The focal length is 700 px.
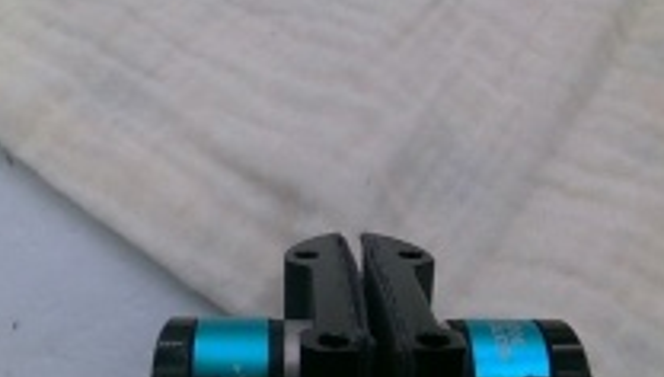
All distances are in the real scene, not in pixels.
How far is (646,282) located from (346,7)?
0.08 meters

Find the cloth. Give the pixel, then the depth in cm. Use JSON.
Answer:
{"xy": [566, 71], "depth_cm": 14.9}

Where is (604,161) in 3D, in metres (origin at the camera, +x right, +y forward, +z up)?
(0.052, 0.137, 0.005)

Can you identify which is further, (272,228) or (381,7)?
(381,7)

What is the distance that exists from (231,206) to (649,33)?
0.10 metres

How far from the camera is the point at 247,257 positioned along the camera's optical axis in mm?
125

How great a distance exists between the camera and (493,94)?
14.6 centimetres

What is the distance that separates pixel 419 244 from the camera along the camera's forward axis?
12.7 centimetres

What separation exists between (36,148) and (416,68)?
0.08m

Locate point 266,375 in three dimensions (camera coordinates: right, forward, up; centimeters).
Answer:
(-0.8, 7.8, -2.2)

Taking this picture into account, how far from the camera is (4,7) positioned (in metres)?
0.16

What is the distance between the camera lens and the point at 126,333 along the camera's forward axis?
11.6 centimetres

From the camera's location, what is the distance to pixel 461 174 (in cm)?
13.5

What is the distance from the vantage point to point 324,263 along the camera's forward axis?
0.09 m

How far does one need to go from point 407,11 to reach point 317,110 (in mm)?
33

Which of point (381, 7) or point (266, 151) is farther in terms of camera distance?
point (381, 7)

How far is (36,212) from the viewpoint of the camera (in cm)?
12.9
